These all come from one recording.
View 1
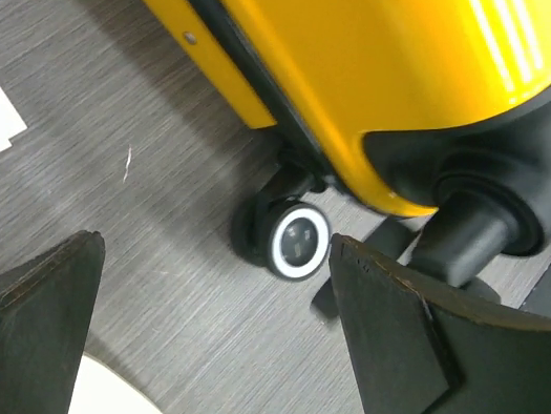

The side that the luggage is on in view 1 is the right.
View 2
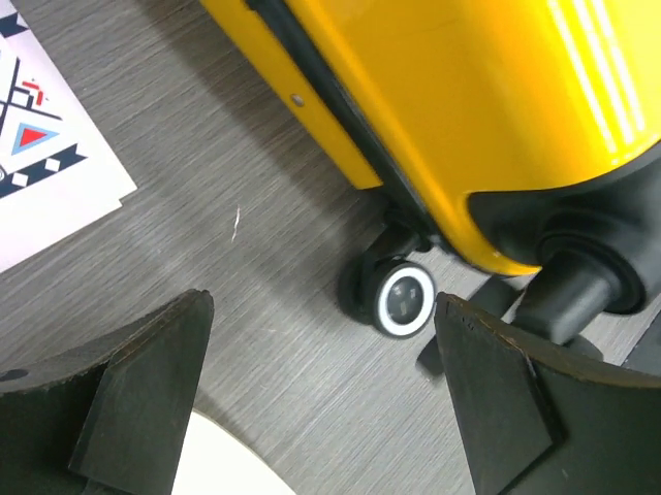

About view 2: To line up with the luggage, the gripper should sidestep right.
